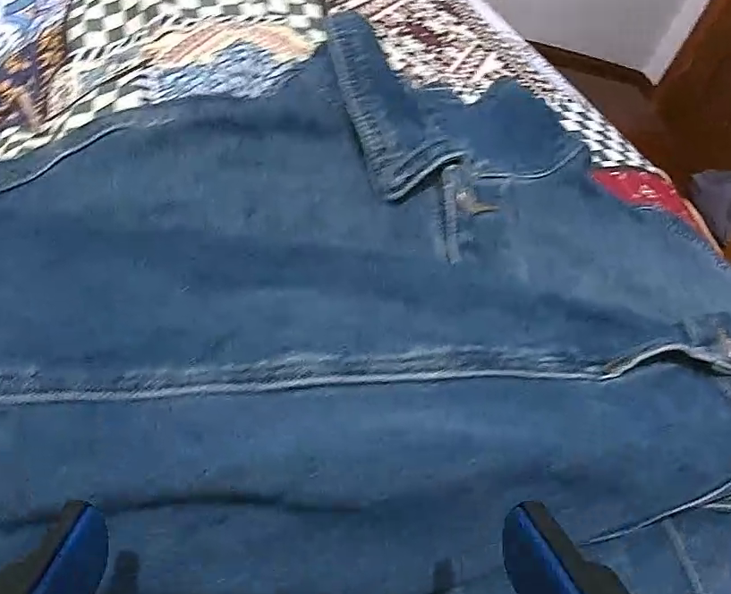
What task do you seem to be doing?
Probably folding or handling a denim garment
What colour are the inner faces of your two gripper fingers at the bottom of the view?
They are blue, with black along the other side.
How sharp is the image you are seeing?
Somewhat soft and slightly blurry
What's the distance to the surface at (101, 187) from the camera position?
20.7 centimetres.
